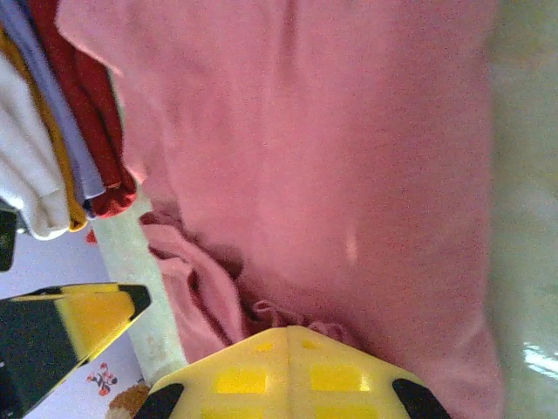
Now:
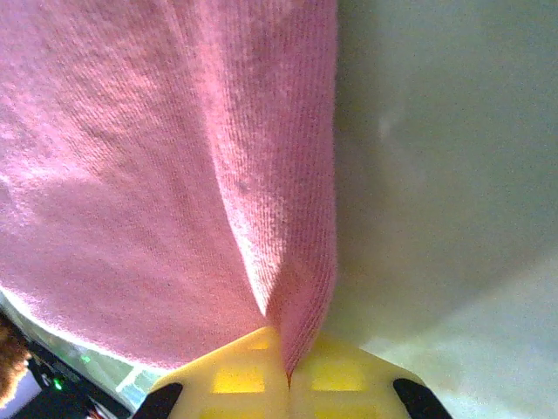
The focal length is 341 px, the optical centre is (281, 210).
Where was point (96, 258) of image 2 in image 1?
out of view
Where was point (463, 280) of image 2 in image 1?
out of view
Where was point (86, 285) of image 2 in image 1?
out of view
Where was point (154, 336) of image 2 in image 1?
out of view
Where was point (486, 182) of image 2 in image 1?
out of view
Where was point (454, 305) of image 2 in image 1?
out of view
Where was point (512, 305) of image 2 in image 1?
out of view
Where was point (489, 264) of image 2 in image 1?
out of view
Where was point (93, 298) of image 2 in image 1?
out of view
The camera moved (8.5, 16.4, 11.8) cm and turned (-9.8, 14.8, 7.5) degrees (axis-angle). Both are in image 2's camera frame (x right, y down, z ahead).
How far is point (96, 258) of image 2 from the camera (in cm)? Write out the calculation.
Match in image 1: out of view, so can't triangulate
Estimated depth ≈ 13.4 cm
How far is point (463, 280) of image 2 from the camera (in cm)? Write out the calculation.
Match in image 1: out of view, so can't triangulate
Estimated depth ≈ 6.3 cm
